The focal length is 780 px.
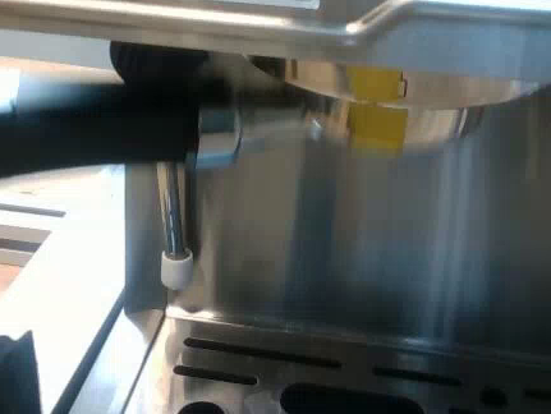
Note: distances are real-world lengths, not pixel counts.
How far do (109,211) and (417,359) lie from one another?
7.21 inches

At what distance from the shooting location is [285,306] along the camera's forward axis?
0.344 metres

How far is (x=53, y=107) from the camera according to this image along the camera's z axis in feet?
0.652

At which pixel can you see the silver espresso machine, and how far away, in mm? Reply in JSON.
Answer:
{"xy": [490, 243], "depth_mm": 308}

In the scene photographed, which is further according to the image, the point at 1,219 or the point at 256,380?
the point at 1,219

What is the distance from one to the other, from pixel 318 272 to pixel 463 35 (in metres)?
0.193

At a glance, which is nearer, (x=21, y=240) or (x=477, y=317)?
(x=477, y=317)

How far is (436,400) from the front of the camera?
1.005 feet

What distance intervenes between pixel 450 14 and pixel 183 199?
0.618ft

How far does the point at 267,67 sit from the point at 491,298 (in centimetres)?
17.4

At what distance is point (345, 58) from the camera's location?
15.6cm

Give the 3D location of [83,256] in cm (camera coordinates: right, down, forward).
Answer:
(-9.3, 2.4, 38.2)

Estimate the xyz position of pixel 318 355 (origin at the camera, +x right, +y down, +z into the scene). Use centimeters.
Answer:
(1.8, 6.2, 32.7)

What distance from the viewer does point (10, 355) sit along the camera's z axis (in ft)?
0.287

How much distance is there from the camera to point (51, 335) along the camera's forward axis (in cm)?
33.6

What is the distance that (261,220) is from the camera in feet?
1.059

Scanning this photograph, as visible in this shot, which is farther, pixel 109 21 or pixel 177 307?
pixel 177 307

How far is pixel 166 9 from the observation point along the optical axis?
0.157 metres
